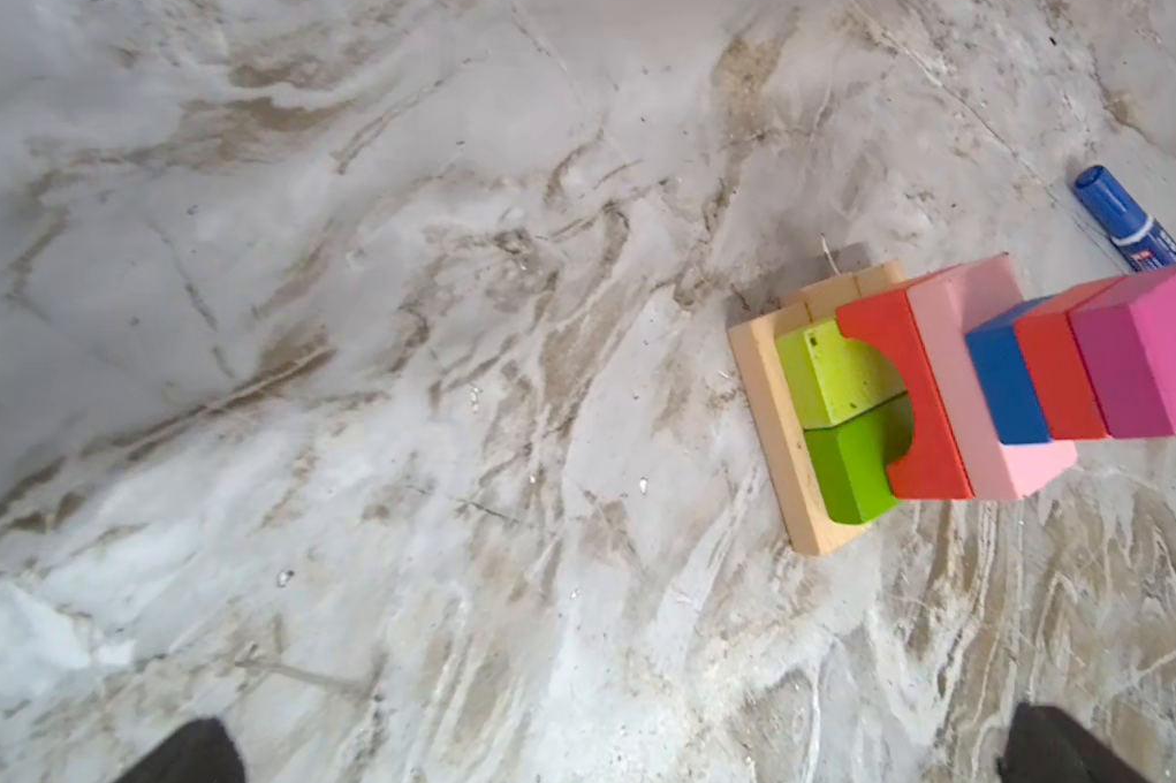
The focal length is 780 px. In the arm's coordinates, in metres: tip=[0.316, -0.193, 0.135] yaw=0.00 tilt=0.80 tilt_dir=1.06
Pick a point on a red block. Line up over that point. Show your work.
Red block: at (1044, 327)
Spot straight below the gripper: (402, 629)
Gap right in the image: about 0.129 m
Gap up in the image: about 0.069 m
Image right, in the arm's axes = (cos(yaw), sin(yaw)) = (cos(0.00), sin(0.00)) = (1.000, 0.000)
Image up, in the arm's axes = (-sin(yaw), cos(yaw)) = (0.000, 1.000)
Move = gap right * image right + gap up * image up = 0.129 * (1.000, 0.000) + 0.069 * (0.000, 1.000) = (0.129, 0.069) m
Goal = tip + move = (0.316, -0.193) + (0.129, 0.069) = (0.445, -0.124) m
Distance to move = sqrt(0.129^2 + 0.069^2) = 0.146 m
Lined up before the move (within 0.02 m)? 0.146 >= 0.02, so no
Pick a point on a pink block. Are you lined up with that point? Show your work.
Pink block: at (1159, 365)
Spot straight below the gripper: (402, 629)
Gap right in the image: about 0.135 m
Gap up in the image: about 0.057 m
Image right, in the arm's axes = (cos(yaw), sin(yaw)) = (cos(0.00), sin(0.00)) = (1.000, 0.000)
Image up, in the arm's axes = (-sin(yaw), cos(yaw)) = (0.000, 1.000)
Move = gap right * image right + gap up * image up = 0.135 * (1.000, 0.000) + 0.057 * (0.000, 1.000) = (0.135, 0.057) m
Goal = tip + move = (0.316, -0.193) + (0.135, 0.057) = (0.451, -0.136) m
Distance to move = sqrt(0.135^2 + 0.057^2) = 0.147 m
Lined up (within 0.02 m)? 0.147 >= 0.02, so no
